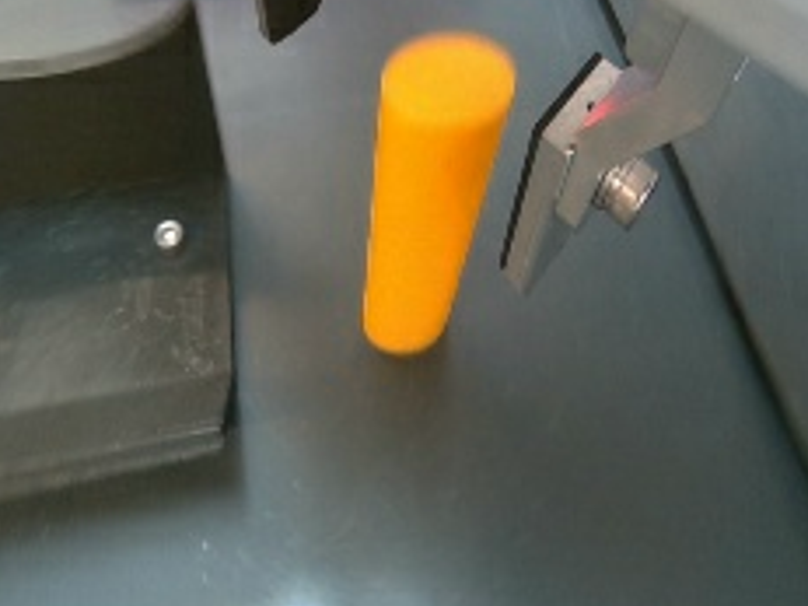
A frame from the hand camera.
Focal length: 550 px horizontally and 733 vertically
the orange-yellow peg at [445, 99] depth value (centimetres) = 13.3
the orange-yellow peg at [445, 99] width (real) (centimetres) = 2.9
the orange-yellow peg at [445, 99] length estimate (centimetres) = 9.7
